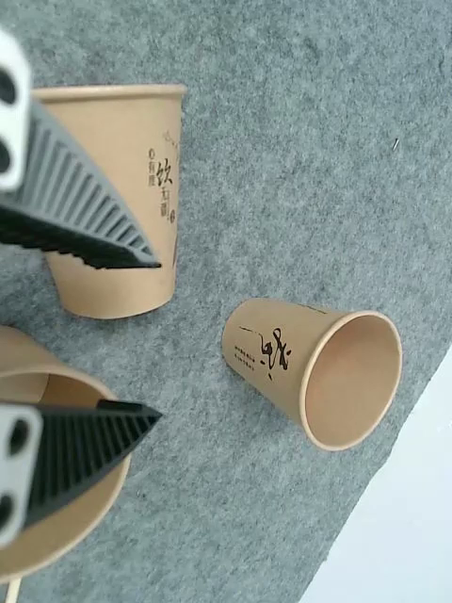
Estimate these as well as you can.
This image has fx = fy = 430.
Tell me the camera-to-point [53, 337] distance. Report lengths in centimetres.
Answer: 20.3 centimeters
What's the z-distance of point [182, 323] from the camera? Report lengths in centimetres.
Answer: 22.8 centimeters
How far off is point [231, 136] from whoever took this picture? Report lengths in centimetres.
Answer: 21.1 centimeters
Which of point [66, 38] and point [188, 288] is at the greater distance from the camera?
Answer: Point [188, 288]
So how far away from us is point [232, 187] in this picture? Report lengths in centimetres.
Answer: 21.9 centimeters
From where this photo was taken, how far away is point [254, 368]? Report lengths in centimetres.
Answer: 21.5 centimeters
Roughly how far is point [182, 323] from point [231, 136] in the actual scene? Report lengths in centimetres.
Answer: 9.9 centimeters
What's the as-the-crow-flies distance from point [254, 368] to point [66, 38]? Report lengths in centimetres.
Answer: 16.5 centimeters
